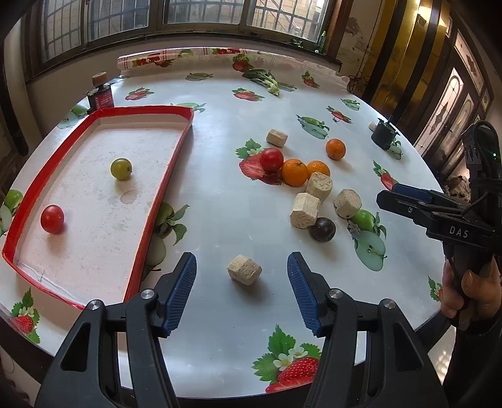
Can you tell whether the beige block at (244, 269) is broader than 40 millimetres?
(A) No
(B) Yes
A
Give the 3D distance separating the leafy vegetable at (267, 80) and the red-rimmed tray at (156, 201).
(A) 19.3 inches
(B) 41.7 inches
A
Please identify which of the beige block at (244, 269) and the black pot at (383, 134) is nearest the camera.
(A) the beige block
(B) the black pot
A
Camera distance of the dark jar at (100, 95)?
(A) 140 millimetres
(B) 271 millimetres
B
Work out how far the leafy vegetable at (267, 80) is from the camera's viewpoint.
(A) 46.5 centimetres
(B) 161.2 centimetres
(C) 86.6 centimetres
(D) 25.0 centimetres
A
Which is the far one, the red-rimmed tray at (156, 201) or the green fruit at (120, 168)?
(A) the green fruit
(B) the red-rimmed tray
A
